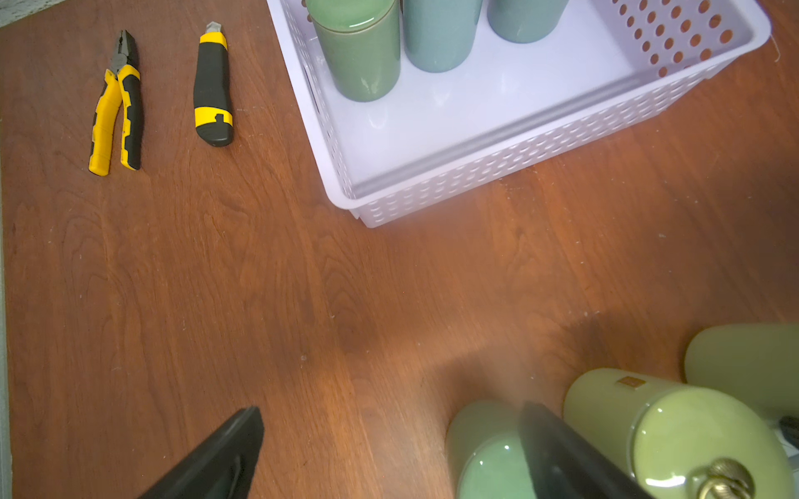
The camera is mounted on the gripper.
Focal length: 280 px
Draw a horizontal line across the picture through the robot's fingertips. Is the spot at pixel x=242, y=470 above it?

no

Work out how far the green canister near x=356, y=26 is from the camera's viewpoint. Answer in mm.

about 232mm

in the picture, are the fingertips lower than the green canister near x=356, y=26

yes

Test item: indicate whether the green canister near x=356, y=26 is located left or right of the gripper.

left

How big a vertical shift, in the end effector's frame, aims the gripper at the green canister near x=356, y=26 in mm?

up: 141mm

